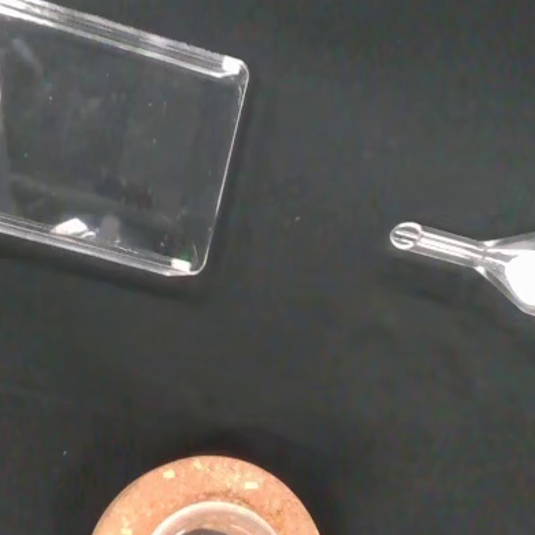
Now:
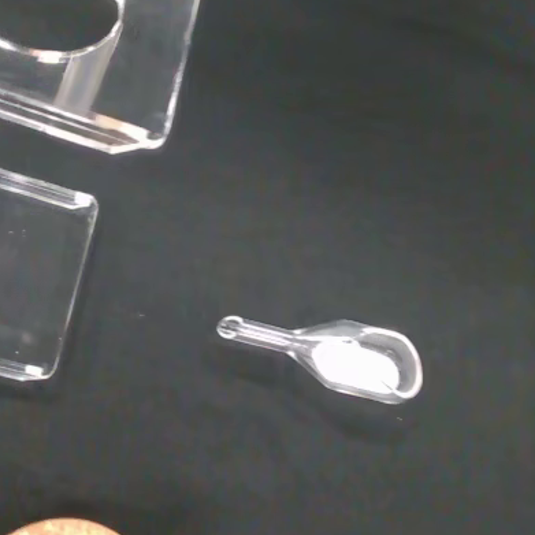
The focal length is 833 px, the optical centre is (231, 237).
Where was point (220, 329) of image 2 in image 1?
[394, 237]
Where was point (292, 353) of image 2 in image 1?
[481, 269]
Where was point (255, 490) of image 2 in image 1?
[429, 426]
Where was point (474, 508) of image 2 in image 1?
out of view
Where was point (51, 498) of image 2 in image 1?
[195, 422]
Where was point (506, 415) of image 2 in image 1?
out of view
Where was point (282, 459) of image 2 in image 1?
[462, 391]
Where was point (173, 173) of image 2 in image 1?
[339, 42]
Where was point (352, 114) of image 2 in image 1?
out of view
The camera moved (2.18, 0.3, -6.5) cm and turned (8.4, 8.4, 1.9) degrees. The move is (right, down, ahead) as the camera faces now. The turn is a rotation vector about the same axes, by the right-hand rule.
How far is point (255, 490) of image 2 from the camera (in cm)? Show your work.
In image 1: (429, 426)
Lens distortion: small
Without the rotation = (429, 426) rotated by (-8.4, -8.4, -1.9) degrees = (317, 549)
Parallax in x = 317 - 255 = 62 px
Pixels from centre = 317 - 231 = 86 px
Depth = (focal length × move right - pixels from centre × move ahead) / parallax = (833 × 2.18 - 86 × (-6.5)) / 62 = (1815.94 - (-559)) / 62 = 2374.94 / 62 = 38.3 cm
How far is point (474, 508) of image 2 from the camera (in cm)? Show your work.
In image 1: out of view, so can't triangulate
Depth ≈ 41.9 cm
